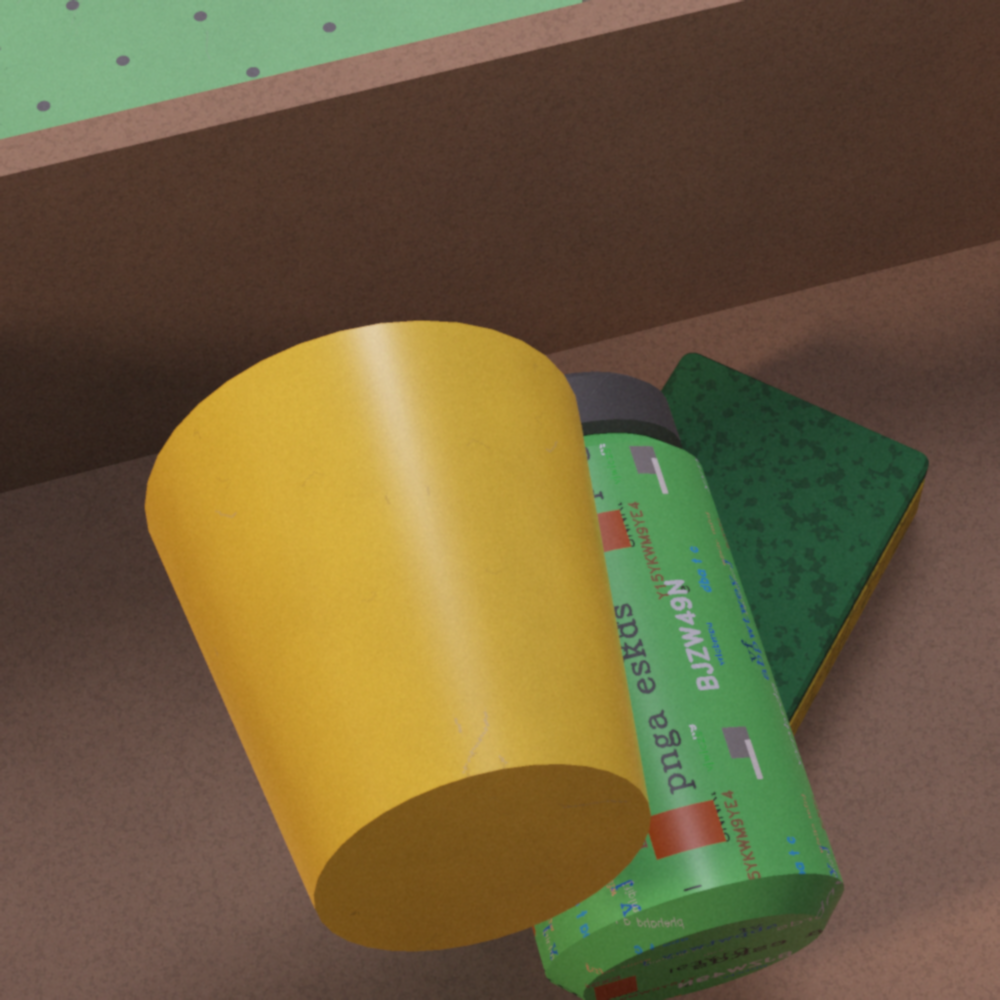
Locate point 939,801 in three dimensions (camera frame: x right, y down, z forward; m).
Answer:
(0.100, 0.069, 0.562)

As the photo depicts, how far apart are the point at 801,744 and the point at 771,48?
0.159 metres

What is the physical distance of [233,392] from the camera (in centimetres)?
44.3

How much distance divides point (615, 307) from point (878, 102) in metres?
0.085

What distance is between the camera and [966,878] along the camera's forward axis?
55.2cm

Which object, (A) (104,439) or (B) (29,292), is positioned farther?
(A) (104,439)

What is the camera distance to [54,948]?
548 millimetres

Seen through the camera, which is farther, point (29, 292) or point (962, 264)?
point (962, 264)

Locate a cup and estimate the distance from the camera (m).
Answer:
[411, 627], 0.414 m

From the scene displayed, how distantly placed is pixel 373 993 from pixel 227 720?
7.6cm

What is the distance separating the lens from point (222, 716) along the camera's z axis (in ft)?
1.890

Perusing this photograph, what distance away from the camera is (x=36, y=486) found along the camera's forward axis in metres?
0.609

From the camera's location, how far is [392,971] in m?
0.543

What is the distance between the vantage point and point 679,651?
492 mm

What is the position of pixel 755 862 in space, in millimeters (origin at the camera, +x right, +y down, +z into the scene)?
(49, 70, 474)

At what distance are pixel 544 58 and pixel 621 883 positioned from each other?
17.8 cm

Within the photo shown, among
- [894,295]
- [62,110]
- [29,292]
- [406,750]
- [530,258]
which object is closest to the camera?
[406,750]

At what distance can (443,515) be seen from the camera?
0.425 m
